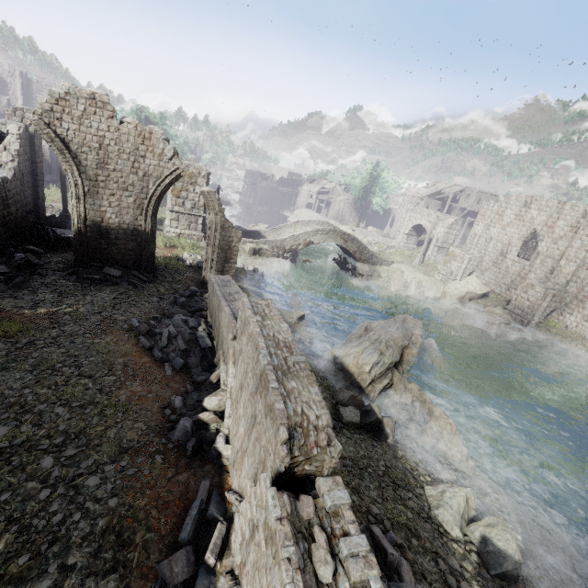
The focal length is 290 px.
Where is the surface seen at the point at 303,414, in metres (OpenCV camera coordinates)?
(0.14, 1.74, 4.22)

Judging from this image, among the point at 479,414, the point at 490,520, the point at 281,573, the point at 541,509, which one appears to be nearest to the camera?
the point at 281,573

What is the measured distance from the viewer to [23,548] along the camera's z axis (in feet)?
13.9

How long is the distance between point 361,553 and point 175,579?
2990mm

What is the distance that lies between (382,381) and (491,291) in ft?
83.9

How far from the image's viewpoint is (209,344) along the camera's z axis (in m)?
10.1

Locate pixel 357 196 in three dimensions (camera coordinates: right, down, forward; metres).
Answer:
(11.60, -17.77, 53.41)

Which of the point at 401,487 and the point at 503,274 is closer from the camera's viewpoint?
the point at 401,487

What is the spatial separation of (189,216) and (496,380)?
25400 mm

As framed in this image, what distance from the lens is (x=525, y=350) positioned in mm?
22203

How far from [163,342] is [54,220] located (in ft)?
60.8

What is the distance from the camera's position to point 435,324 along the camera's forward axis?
2461 cm

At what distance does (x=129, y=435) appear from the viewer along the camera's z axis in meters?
6.30

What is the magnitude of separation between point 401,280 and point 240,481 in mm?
31243

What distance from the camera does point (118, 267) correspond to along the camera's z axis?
14.2 meters

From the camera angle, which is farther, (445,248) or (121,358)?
(445,248)

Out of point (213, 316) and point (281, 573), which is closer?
point (281, 573)

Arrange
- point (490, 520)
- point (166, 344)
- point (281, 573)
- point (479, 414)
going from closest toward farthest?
1. point (281, 573)
2. point (490, 520)
3. point (166, 344)
4. point (479, 414)

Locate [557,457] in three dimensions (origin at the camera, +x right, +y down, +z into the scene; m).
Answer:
(12.02, 7.45, 13.43)

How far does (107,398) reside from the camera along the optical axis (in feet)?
23.4

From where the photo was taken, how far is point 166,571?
13.8 ft

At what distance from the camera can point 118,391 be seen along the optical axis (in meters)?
7.41

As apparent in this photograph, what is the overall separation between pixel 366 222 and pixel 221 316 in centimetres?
6331
